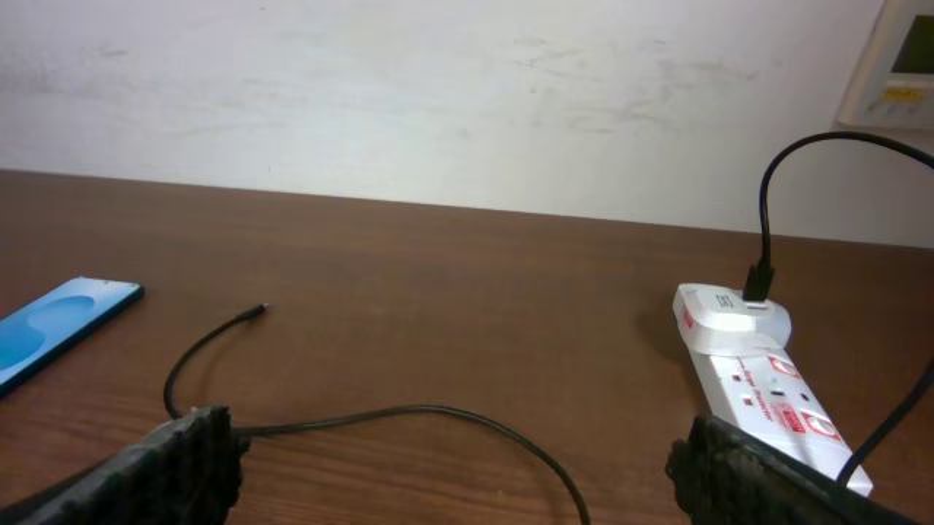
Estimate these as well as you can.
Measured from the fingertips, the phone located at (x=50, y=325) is 43.4 centimetres away.
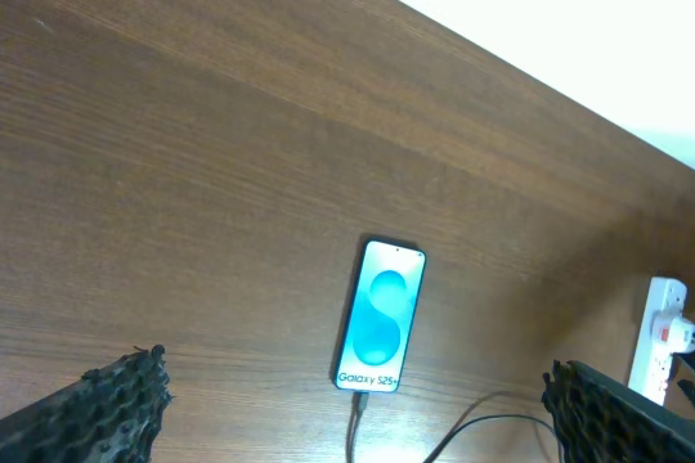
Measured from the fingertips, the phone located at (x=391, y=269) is 35.2 centimetres away.
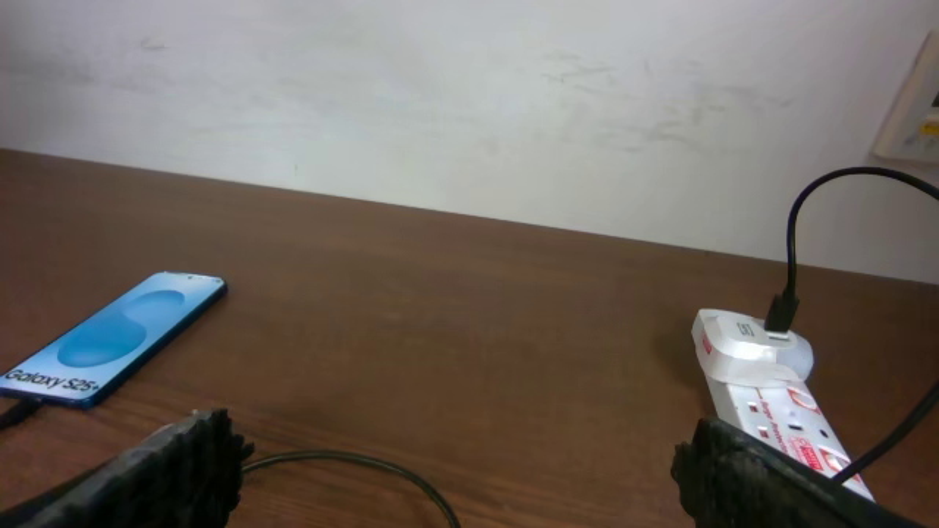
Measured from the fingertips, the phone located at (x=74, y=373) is 35.6 centimetres away.
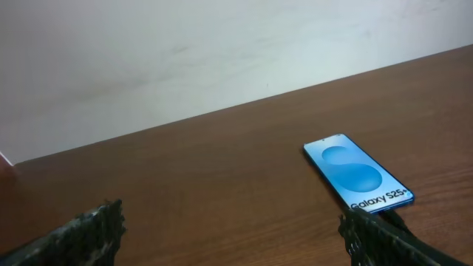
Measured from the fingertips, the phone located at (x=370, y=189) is 26.3 centimetres away.
